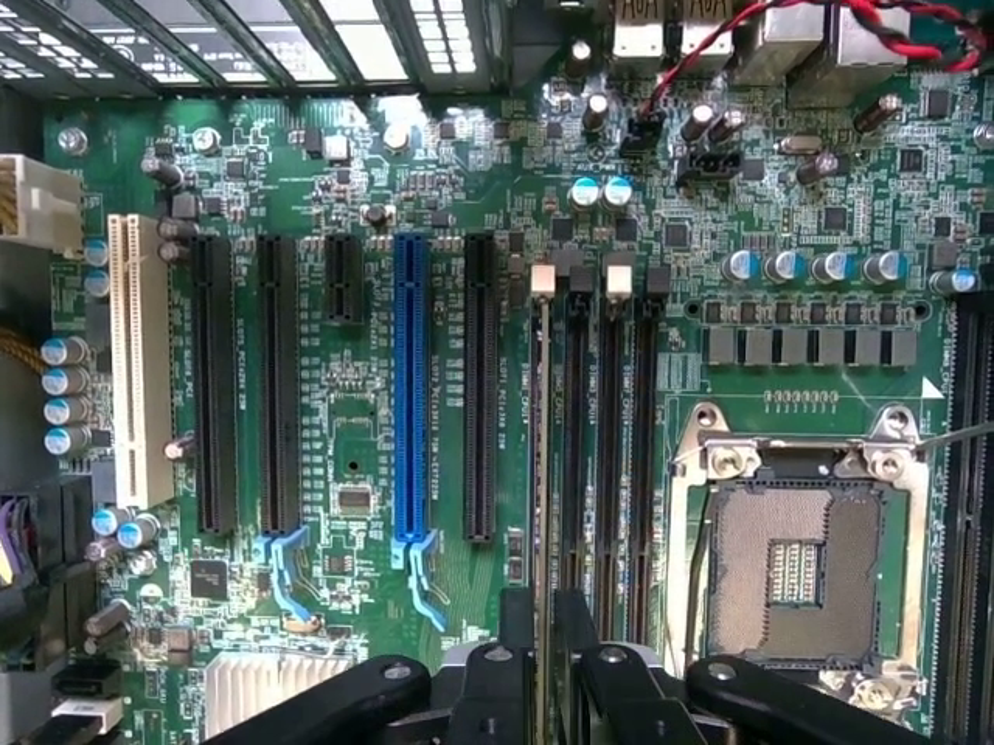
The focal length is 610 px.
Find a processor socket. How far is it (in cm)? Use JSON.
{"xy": [800, 567], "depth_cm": 18.4}
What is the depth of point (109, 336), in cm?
18.7
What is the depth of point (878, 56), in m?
0.146
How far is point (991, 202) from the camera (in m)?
0.176
